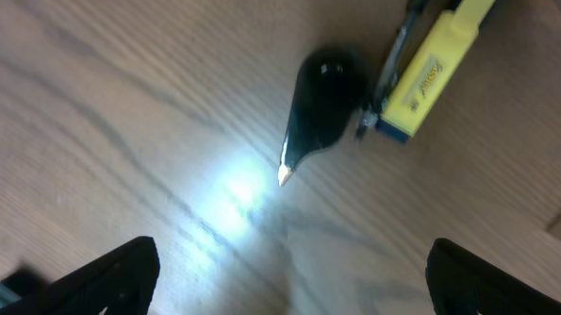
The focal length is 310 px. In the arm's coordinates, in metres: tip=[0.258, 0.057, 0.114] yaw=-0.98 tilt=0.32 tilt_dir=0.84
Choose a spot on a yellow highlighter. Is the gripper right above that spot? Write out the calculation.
Yellow highlighter: pixel (453, 32)
Going straight down, the gripper lands at: (302, 166)
Gap right in the picture ≈ 0.090 m
Gap up in the picture ≈ 0.089 m
Picture right, in the arm's axes = (cos(yaw), sin(yaw)) = (cos(-0.98), sin(-0.98)) = (0.557, -0.830)
Picture up, in the arm's axes = (-sin(yaw), cos(yaw)) = (0.830, 0.557)
Move = gap right * picture right + gap up * picture up = 0.090 * (0.557, -0.830) + 0.089 * (0.830, 0.557) = (0.124, -0.025) m
Goal = tip + move = (0.258, 0.057) + (0.124, -0.025) = (0.382, 0.032) m
Distance to move = sqrt(0.124^2 + (-0.025)^2) = 0.126 m
Lined up (within 0.02 m)? 0.126 >= 0.02, so no
